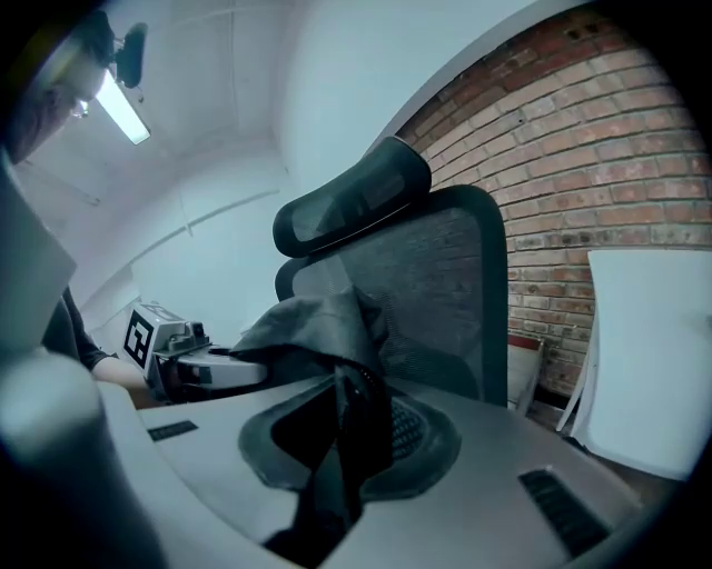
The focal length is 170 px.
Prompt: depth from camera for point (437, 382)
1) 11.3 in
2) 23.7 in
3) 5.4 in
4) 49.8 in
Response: 1)

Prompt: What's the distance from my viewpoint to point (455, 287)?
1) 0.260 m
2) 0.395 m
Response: 1)

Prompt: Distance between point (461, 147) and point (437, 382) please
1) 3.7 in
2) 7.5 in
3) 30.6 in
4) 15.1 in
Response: 3)

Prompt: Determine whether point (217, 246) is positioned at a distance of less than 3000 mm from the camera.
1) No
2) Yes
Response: 2)

